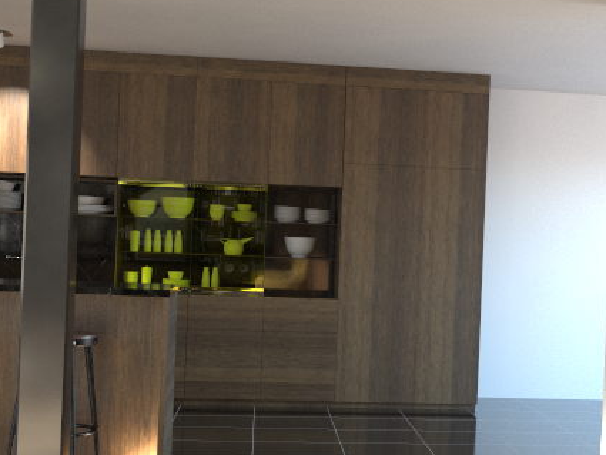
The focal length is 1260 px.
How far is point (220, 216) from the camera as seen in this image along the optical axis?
10362mm

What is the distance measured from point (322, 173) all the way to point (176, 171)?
1123mm

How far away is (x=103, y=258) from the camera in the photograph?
10.7m

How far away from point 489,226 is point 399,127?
1.47 meters

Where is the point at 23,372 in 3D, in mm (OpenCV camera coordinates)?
(-1065, 562, 5046)

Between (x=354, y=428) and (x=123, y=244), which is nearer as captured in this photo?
(x=354, y=428)

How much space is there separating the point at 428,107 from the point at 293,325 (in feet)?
6.64

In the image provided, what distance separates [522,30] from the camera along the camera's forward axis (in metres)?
7.86

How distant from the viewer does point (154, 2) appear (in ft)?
25.2

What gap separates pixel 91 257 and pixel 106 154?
3.75ft

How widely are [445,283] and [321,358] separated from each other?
114cm

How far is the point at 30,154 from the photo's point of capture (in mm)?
5047

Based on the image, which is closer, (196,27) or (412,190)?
(196,27)

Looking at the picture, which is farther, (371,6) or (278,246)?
(278,246)

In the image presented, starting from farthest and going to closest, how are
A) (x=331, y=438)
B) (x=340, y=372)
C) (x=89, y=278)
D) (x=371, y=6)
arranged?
(x=89, y=278) > (x=340, y=372) > (x=331, y=438) > (x=371, y=6)

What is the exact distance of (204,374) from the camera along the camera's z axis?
32.6 ft

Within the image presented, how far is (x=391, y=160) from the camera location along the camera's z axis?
32.8ft

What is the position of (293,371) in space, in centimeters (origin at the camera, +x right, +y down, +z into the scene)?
(-7, 113, 996)

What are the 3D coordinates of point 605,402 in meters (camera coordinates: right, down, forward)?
(1.66, 0.97, 6.83)

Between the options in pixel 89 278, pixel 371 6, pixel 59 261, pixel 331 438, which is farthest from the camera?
pixel 89 278

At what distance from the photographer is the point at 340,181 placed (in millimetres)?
9981

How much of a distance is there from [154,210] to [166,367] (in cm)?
359

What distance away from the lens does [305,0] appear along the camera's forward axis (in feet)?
24.0
